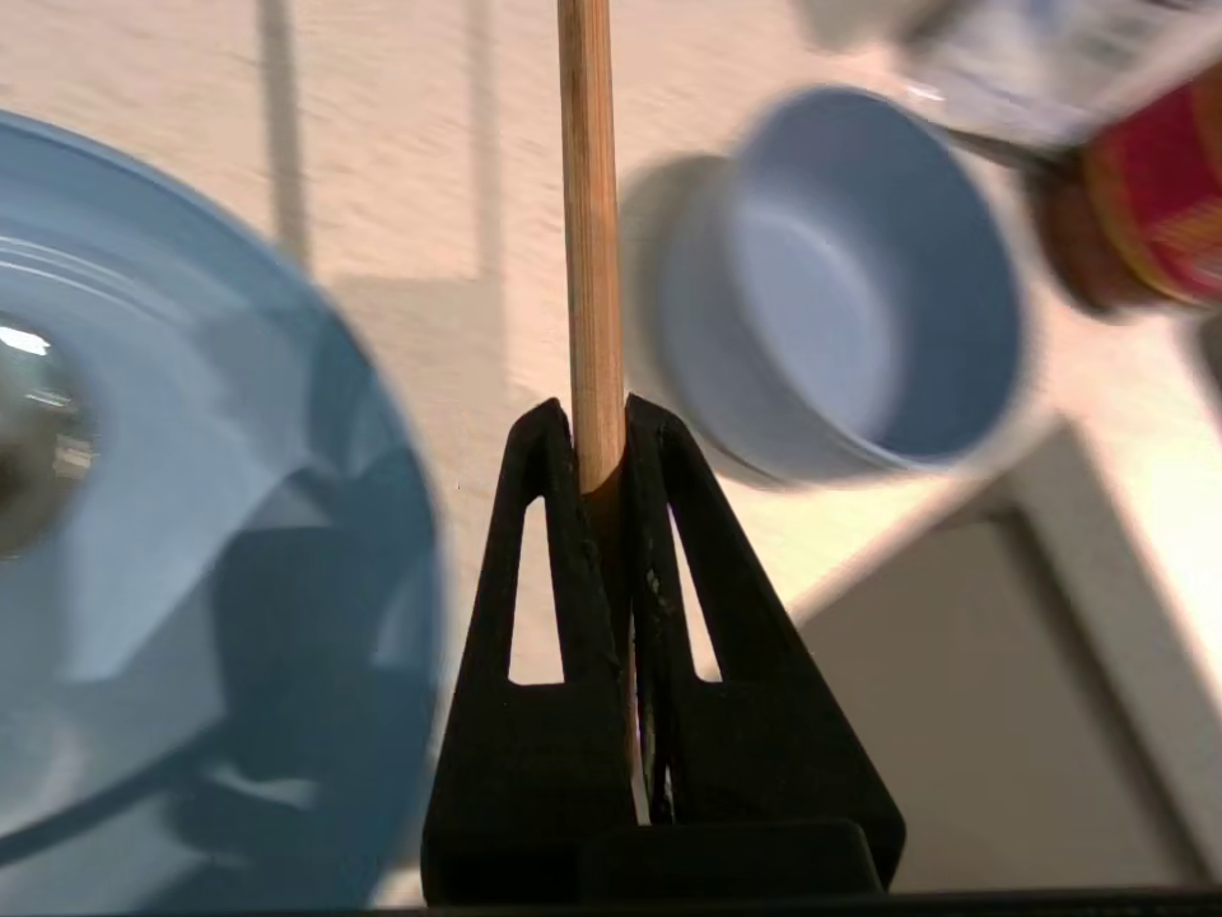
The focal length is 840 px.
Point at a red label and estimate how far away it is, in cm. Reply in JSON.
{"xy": [1199, 233], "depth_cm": 32.3}
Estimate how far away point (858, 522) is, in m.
0.30
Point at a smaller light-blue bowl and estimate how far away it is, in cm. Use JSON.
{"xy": [838, 284], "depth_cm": 29.9}
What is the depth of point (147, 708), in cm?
18.6
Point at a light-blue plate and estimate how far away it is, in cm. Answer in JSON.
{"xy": [148, 721], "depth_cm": 18.5}
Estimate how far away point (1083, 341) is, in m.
0.39
